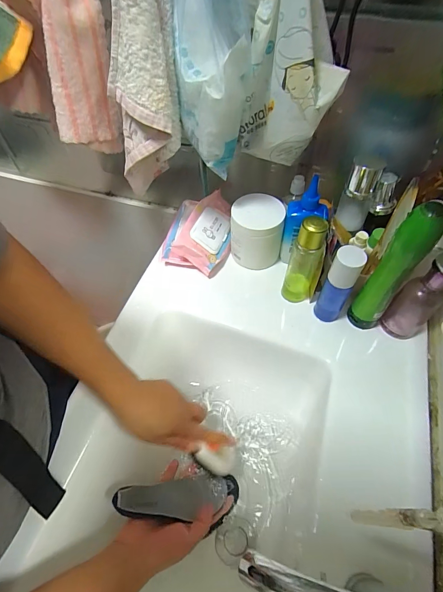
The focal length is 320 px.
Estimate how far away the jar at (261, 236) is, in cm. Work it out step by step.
Edge pixels: (258, 193), (258, 270)
True span ~ 13.7 cm
Apparent span = 270 - 193 = 77 px
Distance from the camera = focal length * true span / apparent span = 320 * 13.7 / 77 = 56.9 cm
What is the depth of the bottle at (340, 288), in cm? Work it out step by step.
Edge pixels: (356, 246), (320, 320)
True span ~ 12.1 cm
Apparent span = sqrt((356 - 320)**2 + (320 - 246)**2) = 82 px
Distance from the camera = focal length * true span / apparent span = 320 * 12.1 / 82 = 47.2 cm
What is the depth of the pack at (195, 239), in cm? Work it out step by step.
Edge pixels: (211, 193), (210, 277)
True span ~ 15.9 cm
Apparent span = sqrt((211 - 210)**2 + (277 - 193)**2) = 84 px
Distance from the camera = focal length * true span / apparent span = 320 * 15.9 / 84 = 60.6 cm
